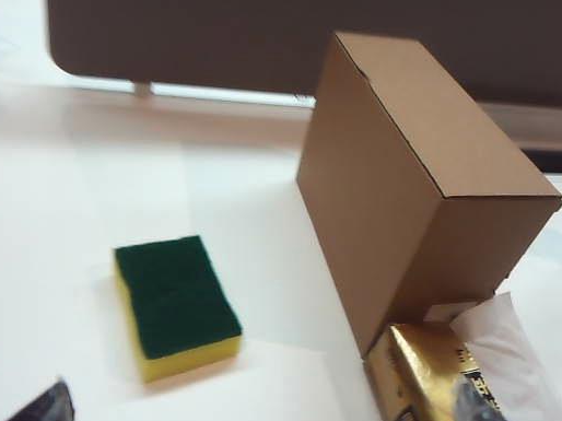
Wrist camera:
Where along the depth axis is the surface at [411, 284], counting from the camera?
About 33.9 centimeters from the camera.

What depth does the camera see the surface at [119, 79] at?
The depth is 59.7 centimeters.

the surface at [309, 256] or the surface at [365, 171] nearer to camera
It's the surface at [365, 171].

